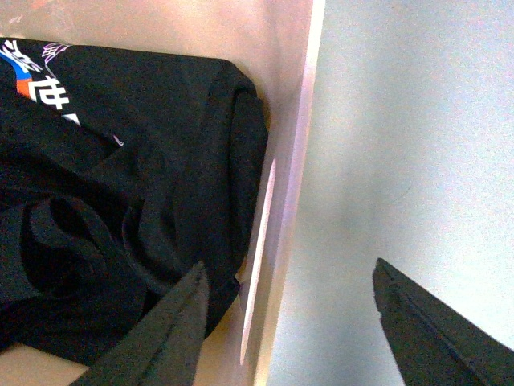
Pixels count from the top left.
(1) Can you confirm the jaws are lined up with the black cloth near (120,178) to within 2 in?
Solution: no
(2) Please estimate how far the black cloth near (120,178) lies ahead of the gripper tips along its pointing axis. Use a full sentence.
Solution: The axial distance from the jaws to the black cloth near (120,178) is 5.3 in.
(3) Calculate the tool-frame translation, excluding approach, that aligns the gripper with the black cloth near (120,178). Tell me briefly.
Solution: Shift 4.3 in left and 1.4 in down.
